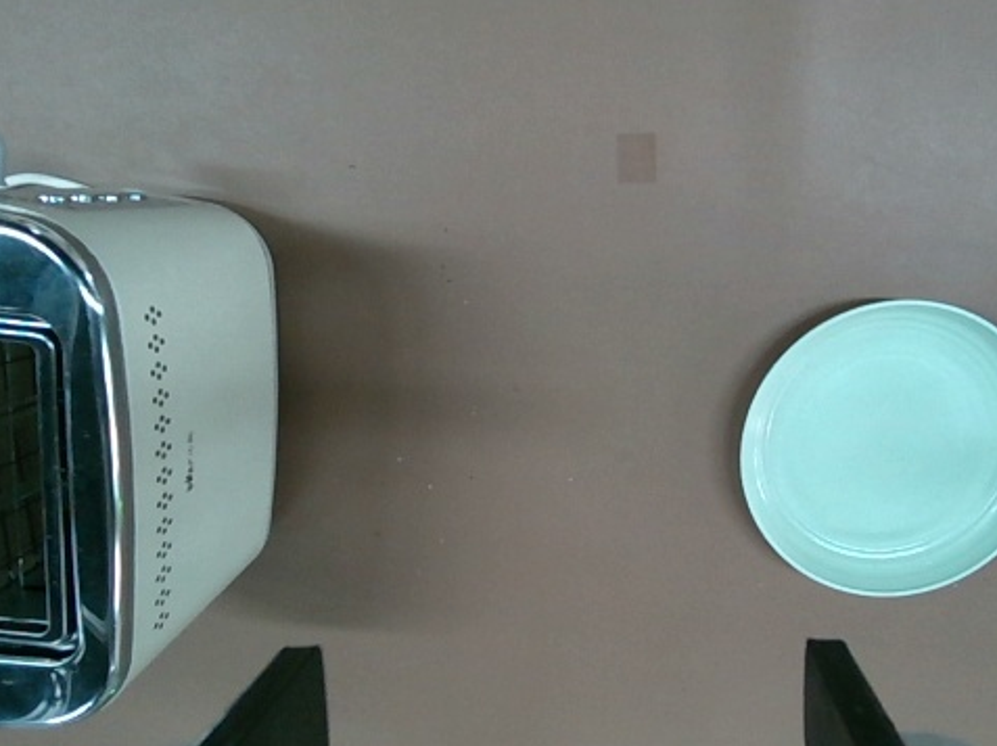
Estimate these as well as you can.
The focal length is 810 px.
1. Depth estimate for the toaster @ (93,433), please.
35.1 cm.
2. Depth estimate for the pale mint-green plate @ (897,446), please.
53.2 cm.
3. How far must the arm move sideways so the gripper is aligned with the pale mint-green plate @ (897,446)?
19.1 cm right.
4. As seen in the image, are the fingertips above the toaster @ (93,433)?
No.
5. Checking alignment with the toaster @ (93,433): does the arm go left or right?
Left.
